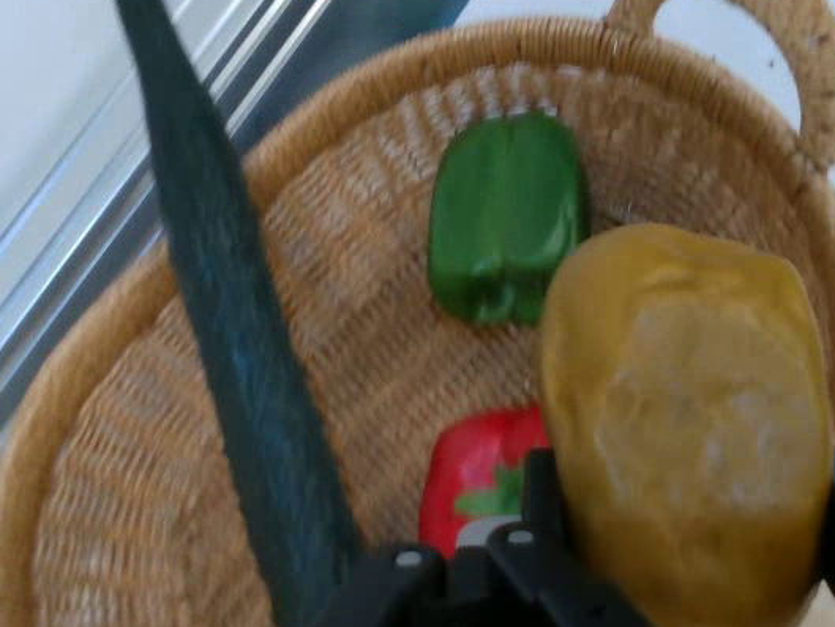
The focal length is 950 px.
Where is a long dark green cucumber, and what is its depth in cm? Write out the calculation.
Position in the image: (237, 348)
Endpoints: (187, 313), (273, 286)
Size in the image = sqrt((273 - 187)^2 + (313 - 286)^2) = 90 px
True size ≈ 3.3 cm
Distance = focal length * true size / size in the image = 950 * 3.3 / 90 = 34.8 cm
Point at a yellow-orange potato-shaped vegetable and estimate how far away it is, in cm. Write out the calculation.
Position in the image: (688, 425)
Endpoints: (550, 435), (831, 435)
Size in the image = 831 - 550 = 281 px
True size ≈ 4.5 cm
Distance = focal length * true size / size in the image = 950 * 4.5 / 281 = 15.2 cm
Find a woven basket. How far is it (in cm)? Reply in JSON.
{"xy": [142, 473], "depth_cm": 42.5}
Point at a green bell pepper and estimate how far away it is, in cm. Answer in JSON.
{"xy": [507, 217], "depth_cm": 37.6}
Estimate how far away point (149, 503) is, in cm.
42.6
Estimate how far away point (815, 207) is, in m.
0.350
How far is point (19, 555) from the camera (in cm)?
39.0
